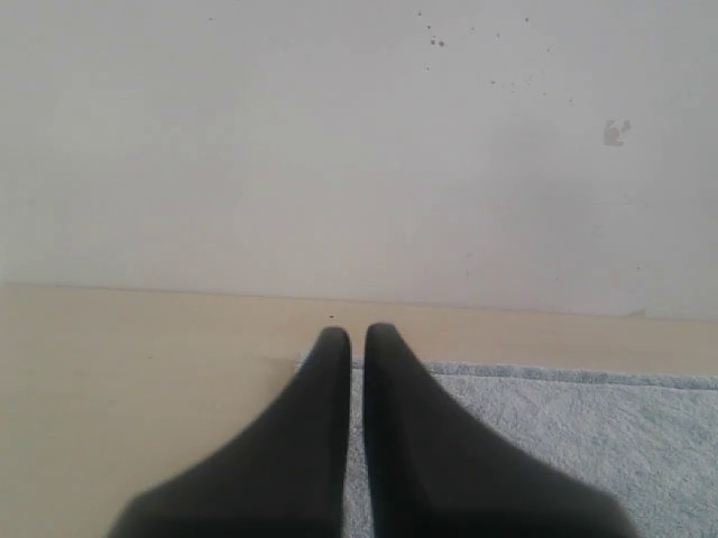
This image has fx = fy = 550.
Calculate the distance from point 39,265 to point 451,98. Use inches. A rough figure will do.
21
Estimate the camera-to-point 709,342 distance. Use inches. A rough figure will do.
25
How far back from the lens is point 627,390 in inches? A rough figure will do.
21
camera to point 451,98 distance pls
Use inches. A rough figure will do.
24
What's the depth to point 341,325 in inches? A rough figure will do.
25
